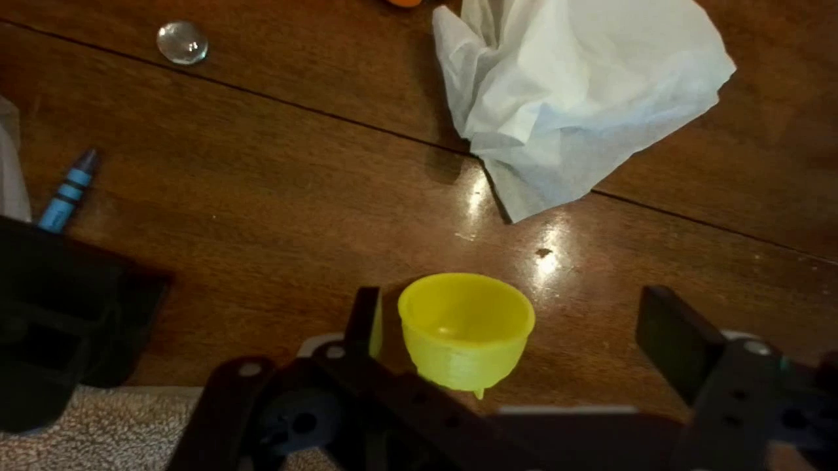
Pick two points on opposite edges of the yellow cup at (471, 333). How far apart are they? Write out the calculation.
Physical size: about 5.5 cm
Endpoints: (398, 310), (523, 350)
Size in the image = sqrt((523 - 398)^2 + (350 - 310)^2) = 131 px
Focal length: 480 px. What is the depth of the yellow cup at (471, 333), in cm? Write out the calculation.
Depth = focal length * physical size / size in the image = 480 * 5.5 / 131 = 20.2 cm
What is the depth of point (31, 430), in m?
0.135
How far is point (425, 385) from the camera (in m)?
0.095
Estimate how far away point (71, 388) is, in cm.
14.0
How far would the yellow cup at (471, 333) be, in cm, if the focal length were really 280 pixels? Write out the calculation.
Depth = focal length * physical size / size in the image = 280 * 5.5 / 131 = 11.8 cm
